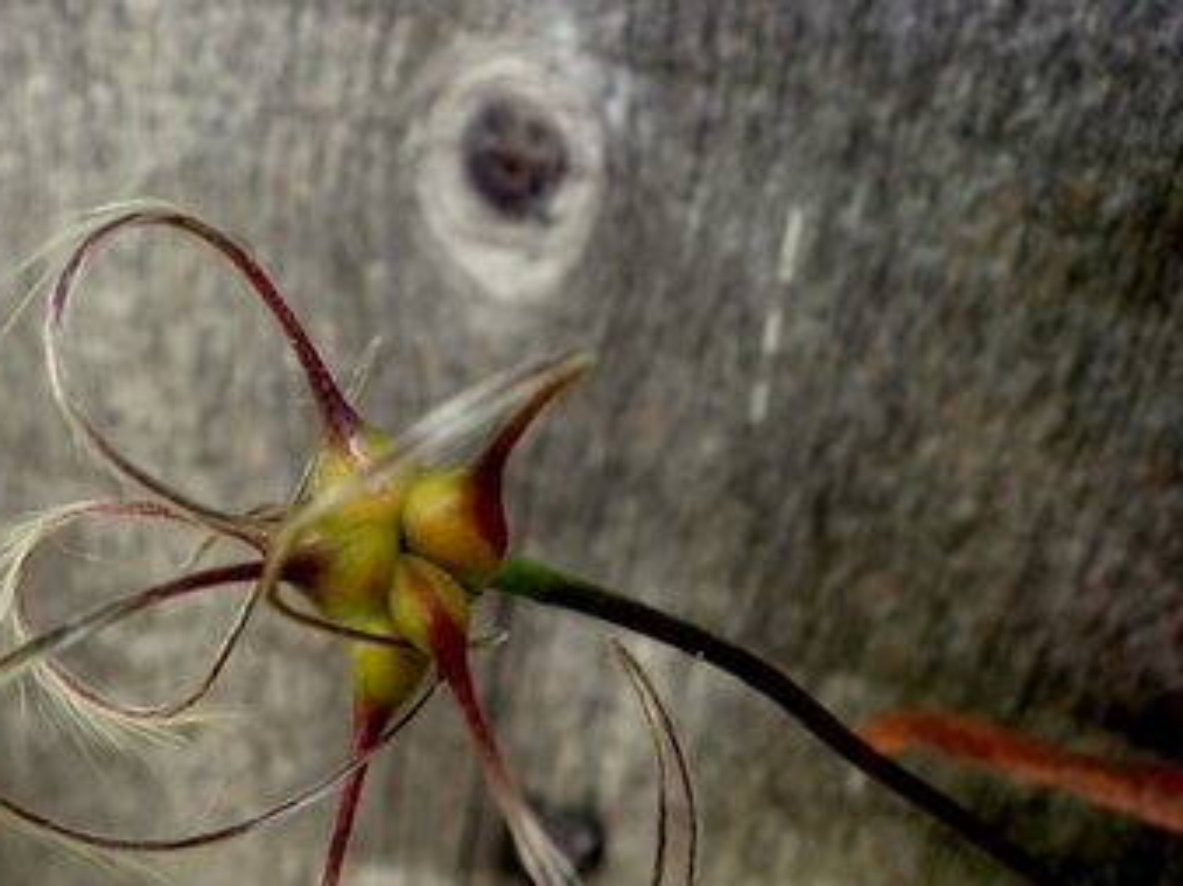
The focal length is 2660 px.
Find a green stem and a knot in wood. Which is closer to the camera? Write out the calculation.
Green stem: pixel (803, 712), depth ≈ 15.3 cm
Knot in wood: pixel (512, 162), depth ≈ 17.4 cm
Comparison: 15.3 < 17.4
Closer: green stem
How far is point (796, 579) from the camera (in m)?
0.186
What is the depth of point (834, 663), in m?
0.189
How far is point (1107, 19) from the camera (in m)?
0.161
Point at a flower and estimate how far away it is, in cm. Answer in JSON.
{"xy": [400, 646], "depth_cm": 14.0}
